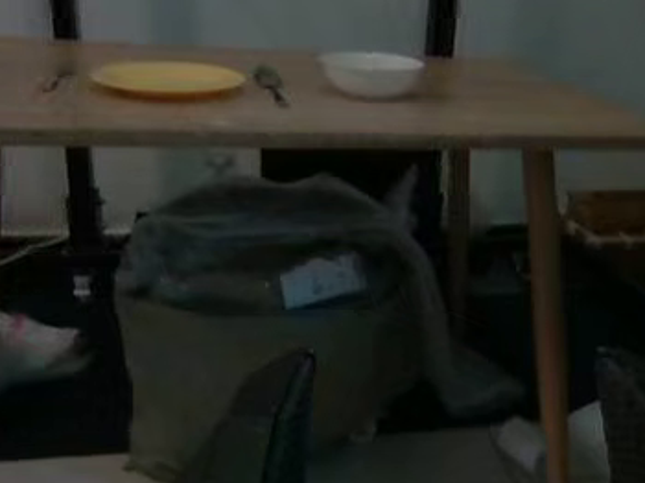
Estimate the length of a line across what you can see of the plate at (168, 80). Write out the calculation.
Real size: about 18.9 cm
Edge pixels: (93, 80), (246, 80)
Size in the image = 246 - 93 = 153 px
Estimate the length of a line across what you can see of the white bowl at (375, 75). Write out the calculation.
Real size: about 12.5 cm
Edge pixels: (325, 75), (421, 75)
Size in the image = 421 - 325 = 96 px
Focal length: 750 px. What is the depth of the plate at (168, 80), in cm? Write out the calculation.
Depth = focal length * real size / size in the image = 750 * 18.9 / 153 = 92.6 cm
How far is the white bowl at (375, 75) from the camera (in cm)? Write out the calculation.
Depth = focal length * real size / size in the image = 750 * 12.5 / 96 = 97.7 cm
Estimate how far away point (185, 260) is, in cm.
110.9
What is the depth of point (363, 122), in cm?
87.0
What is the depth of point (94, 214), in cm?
169.8
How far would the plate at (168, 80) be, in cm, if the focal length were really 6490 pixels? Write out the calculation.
Depth = focal length * real size / size in the image = 6490 * 18.9 / 153 = 801.7 cm
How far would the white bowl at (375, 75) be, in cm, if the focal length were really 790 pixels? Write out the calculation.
Depth = focal length * real size / size in the image = 790 * 12.5 / 96 = 102.9 cm
